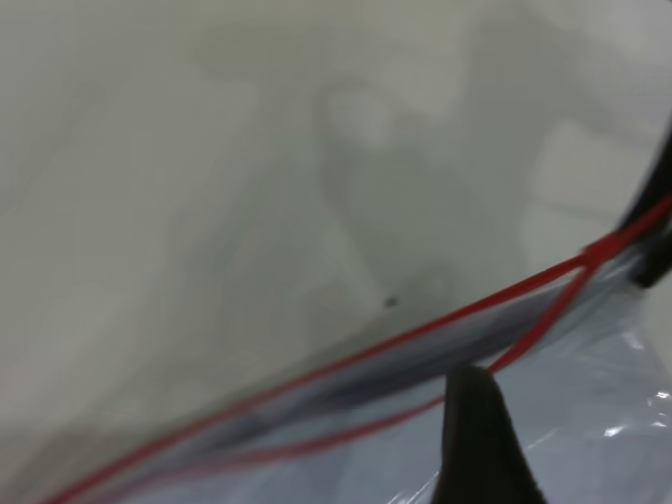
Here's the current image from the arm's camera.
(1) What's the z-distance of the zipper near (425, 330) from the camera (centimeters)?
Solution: about 33.2 centimeters
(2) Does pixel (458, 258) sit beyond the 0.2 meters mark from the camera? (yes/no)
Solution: yes
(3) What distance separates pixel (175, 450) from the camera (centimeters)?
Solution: about 27.7 centimeters
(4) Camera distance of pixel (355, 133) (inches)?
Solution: about 14.2 inches
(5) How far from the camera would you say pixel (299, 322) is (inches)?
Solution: about 12.1 inches
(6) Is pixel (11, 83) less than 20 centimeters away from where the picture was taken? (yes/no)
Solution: no
